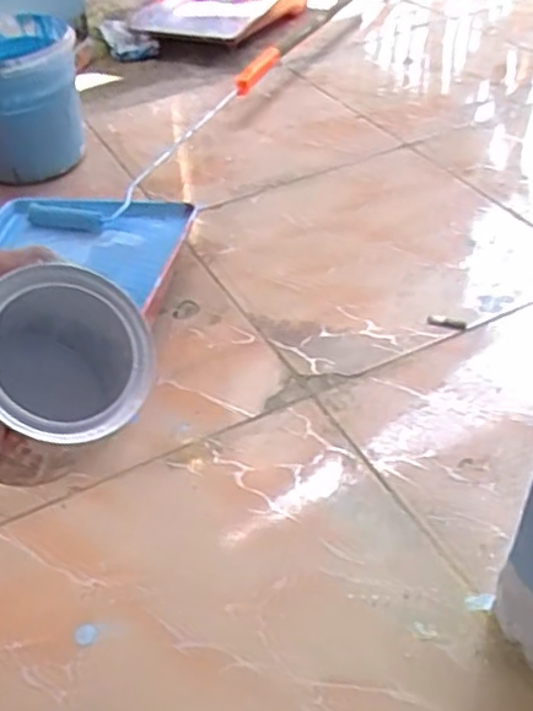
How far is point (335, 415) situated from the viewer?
0.777 m

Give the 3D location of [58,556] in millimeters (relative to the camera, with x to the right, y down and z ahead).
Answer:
(-184, 178, 664)

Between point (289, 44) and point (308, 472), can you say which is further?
point (289, 44)

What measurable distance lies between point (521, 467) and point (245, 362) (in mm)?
309

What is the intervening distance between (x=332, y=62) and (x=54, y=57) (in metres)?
0.598

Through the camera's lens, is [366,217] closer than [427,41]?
Yes

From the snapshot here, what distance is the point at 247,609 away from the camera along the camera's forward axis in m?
0.615

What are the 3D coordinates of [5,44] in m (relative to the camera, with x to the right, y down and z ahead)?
(-0.430, -0.512, 1.227)

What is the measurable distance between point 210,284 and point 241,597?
1.464ft

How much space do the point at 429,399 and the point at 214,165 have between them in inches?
23.15

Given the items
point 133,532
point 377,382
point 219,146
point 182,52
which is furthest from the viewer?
point 182,52

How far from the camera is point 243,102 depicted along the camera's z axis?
1317 millimetres

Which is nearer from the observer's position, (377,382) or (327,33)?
(377,382)

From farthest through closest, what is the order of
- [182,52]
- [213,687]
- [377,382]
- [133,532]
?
[182,52]
[377,382]
[133,532]
[213,687]

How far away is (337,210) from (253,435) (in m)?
0.435

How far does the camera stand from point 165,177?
1130 mm

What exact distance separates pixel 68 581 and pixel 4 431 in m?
0.282

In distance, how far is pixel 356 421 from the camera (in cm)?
77.1

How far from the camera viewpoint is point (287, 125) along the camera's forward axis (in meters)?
1.281

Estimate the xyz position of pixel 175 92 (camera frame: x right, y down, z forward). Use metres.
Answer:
(-0.175, -0.502, 1.435)

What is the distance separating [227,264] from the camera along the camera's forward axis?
38.77 inches

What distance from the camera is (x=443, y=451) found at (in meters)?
0.735

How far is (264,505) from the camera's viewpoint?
69.9 cm
